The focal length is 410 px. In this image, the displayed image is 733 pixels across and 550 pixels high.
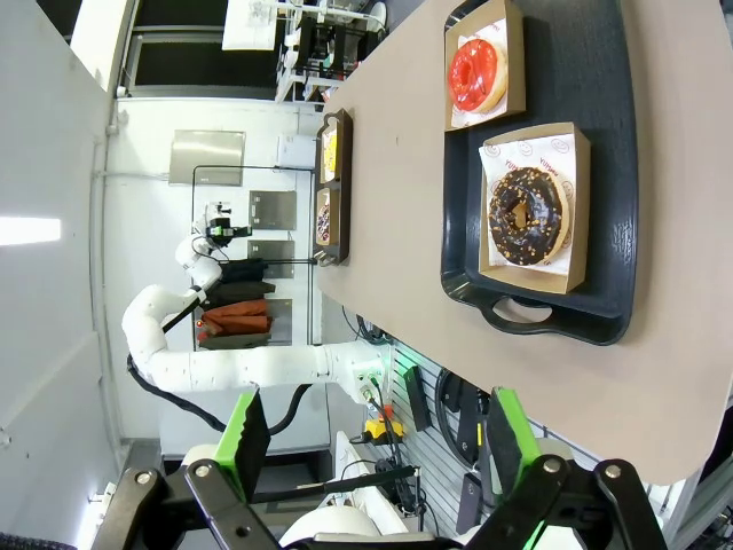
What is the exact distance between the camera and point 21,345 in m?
2.10

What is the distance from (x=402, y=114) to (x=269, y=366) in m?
0.70

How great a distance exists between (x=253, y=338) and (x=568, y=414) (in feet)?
14.00

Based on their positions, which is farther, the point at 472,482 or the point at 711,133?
the point at 472,482

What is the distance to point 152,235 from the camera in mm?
4091

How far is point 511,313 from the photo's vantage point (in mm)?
431

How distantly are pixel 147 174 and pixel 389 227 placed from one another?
418.8 centimetres

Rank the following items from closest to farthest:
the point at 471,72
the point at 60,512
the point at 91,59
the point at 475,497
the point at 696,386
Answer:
the point at 696,386
the point at 471,72
the point at 475,497
the point at 60,512
the point at 91,59

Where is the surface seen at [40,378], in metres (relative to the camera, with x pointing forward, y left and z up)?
(2.372, 2.448, -0.708)

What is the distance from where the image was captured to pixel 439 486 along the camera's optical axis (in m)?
0.87

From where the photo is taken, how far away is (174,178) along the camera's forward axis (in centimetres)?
407.7

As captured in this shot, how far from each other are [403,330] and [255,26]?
2.95m

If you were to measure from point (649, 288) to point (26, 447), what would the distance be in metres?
3.23

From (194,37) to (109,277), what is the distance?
9.557 feet

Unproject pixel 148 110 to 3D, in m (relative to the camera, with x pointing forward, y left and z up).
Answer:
(3.896, 2.433, 1.926)

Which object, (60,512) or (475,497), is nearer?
(475,497)

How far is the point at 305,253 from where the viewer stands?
15.152ft

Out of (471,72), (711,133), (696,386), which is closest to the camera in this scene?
(711,133)

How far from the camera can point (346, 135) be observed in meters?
0.94

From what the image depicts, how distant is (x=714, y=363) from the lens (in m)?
0.22

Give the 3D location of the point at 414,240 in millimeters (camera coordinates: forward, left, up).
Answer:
(669, -75, 71)

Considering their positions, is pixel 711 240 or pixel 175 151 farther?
pixel 175 151

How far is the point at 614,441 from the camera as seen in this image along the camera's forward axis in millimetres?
302
